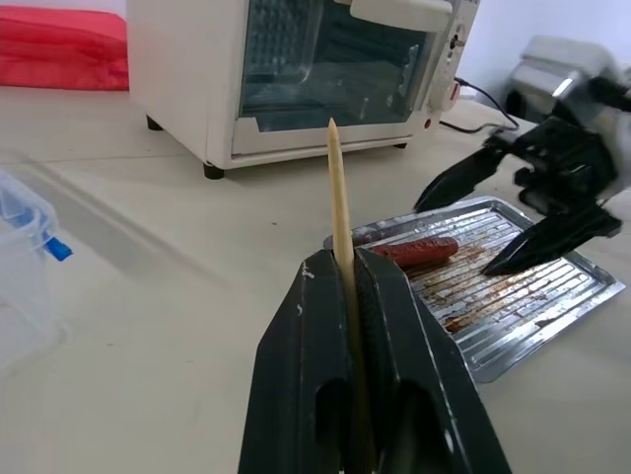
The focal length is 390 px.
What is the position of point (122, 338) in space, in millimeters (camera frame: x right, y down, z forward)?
(-92, 48, 189)

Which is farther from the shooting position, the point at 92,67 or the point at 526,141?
the point at 92,67

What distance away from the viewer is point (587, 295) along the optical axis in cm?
29.0

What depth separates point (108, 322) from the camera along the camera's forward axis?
0.195m

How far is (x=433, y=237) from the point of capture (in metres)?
0.318

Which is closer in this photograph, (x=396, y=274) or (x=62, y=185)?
(x=396, y=274)

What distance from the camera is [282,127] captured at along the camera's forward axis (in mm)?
335

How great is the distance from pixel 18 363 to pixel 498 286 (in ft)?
0.940

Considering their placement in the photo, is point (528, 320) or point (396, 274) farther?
point (528, 320)

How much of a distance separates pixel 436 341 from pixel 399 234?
25.4 centimetres

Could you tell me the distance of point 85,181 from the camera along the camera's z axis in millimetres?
306

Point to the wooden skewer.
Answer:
(340,207)

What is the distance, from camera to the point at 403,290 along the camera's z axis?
72mm

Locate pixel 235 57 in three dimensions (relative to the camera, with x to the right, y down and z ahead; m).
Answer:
(-0.054, -0.131, 0.274)

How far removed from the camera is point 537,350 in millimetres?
232

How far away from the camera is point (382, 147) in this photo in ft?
1.666

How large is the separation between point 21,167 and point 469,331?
35.6 centimetres

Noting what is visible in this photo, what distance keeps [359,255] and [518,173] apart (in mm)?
240
